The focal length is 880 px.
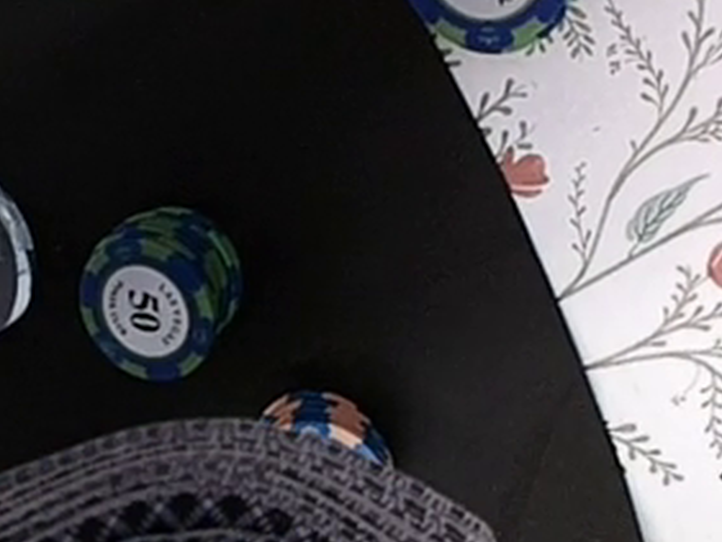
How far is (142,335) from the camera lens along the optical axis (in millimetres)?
225

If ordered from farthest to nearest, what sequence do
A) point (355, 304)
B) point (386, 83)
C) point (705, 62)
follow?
1. point (355, 304)
2. point (386, 83)
3. point (705, 62)

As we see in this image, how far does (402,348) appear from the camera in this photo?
0.771 ft

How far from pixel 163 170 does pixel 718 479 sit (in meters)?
0.17

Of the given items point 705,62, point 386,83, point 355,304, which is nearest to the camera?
point 705,62

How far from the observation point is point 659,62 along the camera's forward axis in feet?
0.64

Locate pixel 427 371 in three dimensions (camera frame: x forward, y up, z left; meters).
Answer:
(0.235, -0.027, -0.018)

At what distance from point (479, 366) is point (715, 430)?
0.219ft

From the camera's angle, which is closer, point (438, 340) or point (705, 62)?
point (705, 62)

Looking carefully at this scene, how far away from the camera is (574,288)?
218 mm

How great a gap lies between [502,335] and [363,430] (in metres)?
0.04

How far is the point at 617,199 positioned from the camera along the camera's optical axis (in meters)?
0.21

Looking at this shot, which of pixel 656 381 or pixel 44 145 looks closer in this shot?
pixel 656 381

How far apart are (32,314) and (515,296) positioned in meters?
0.15

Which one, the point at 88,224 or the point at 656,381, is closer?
the point at 656,381

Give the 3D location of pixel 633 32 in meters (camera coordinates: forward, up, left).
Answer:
(0.195, 0.055, -0.065)

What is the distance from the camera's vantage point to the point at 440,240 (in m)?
0.22

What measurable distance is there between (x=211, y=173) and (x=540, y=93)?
89mm

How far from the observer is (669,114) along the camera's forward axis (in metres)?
0.20

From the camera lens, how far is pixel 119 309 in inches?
8.83

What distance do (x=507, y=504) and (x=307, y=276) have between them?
86mm

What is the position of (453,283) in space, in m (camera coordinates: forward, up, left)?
(0.225, -0.003, -0.024)

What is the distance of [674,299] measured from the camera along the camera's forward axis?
212 millimetres
